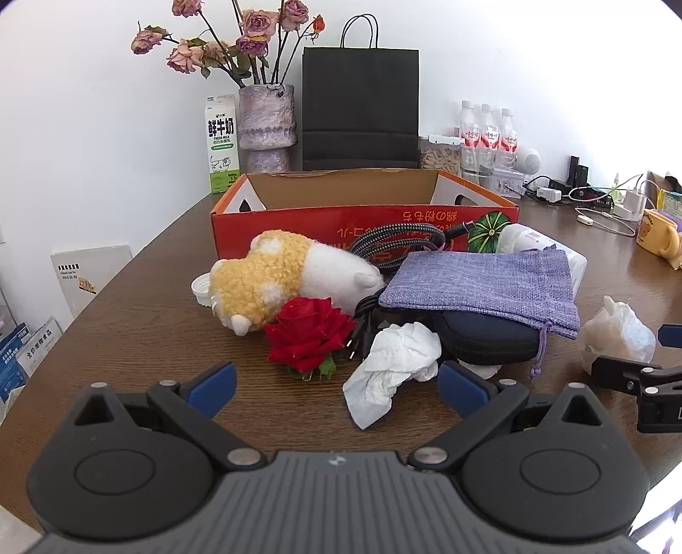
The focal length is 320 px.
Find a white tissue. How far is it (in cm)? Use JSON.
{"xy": [403, 353], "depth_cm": 17.0}
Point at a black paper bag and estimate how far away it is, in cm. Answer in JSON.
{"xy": [361, 95], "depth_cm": 60.4}
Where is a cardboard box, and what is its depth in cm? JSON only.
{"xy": [332, 197], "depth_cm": 51.8}
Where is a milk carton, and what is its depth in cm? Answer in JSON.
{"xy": [221, 122], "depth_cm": 62.3}
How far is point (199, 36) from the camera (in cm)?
56.7
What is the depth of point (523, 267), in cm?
22.8
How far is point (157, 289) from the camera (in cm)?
30.7
